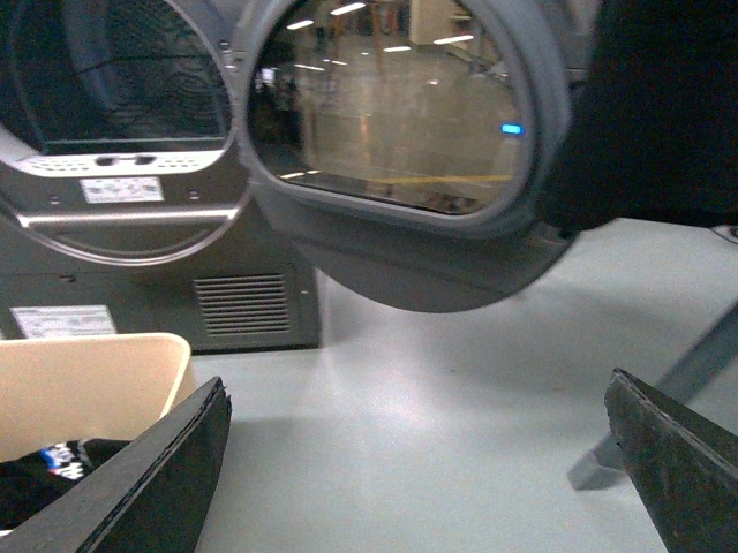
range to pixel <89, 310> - 83.5 cm
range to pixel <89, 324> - 85.0 cm
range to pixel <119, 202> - 77.8 cm
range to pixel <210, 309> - 86.9 cm
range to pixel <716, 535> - 7.2 cm
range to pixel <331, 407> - 81.0 cm
